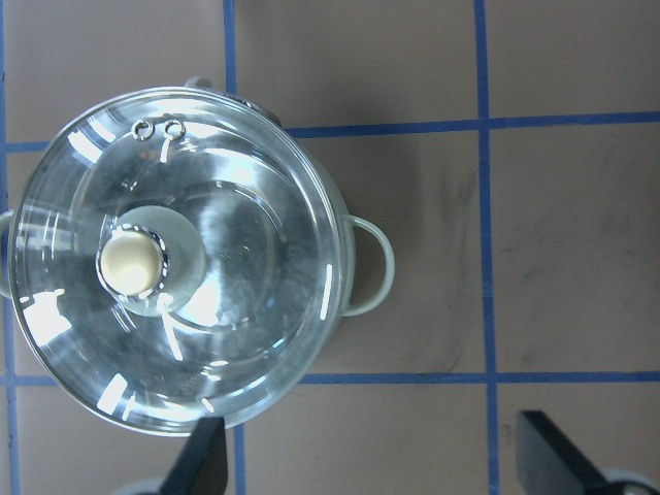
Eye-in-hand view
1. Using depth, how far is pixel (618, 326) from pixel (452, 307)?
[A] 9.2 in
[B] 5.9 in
B
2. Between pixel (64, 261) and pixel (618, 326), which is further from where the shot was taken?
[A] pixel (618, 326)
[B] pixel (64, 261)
A
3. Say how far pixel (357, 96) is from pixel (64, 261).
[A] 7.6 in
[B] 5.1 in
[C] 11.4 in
C
